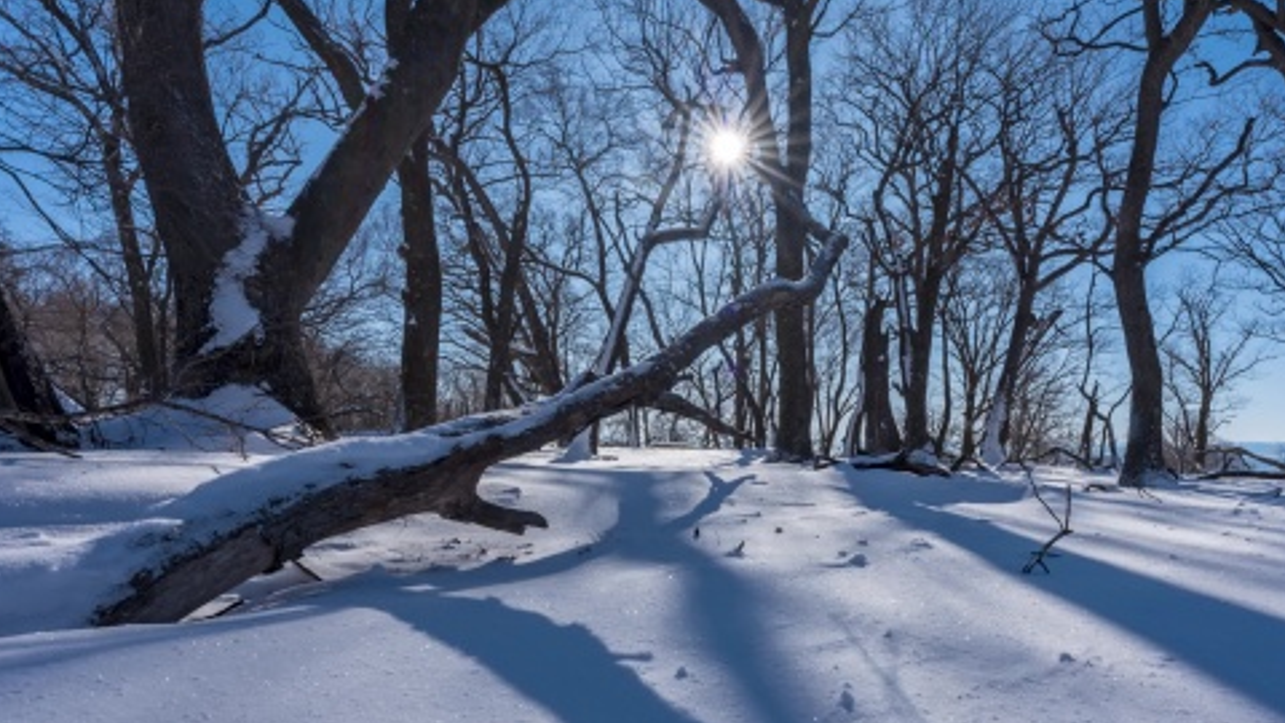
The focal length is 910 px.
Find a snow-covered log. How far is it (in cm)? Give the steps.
Position in the image: (389, 475)
Endpoints: (95, 614), (844, 250)
Size in pixels = sqrt((844 - 95)^2 + (614 - 250)^2) = 833 px
True size ≈ 320.0 cm
Depth = focal length * true size / size in pixels = 910 * 320.0 / 833 = 349.6 cm
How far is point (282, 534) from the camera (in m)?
3.36
